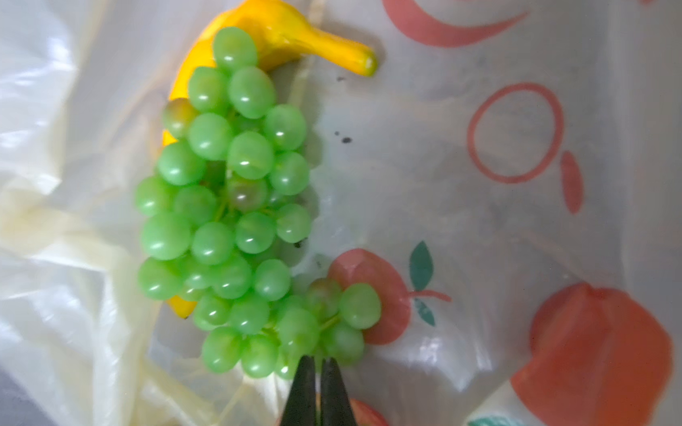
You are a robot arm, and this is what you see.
### depth check: the spot at pixel <89, 325> vs the spot at pixel <1, 1>, which is farther
[a] the spot at pixel <89, 325>
[b] the spot at pixel <1, 1>
a

### what depth is the spot at pixel <216, 74> at
[a] 67 millimeters
[b] 25 millimeters
[c] 41 millimeters
[d] 109 millimeters
d

### How far back from the lens is the spot at pixel <403, 371>?
[a] 126 millimeters
[b] 59 millimeters
a

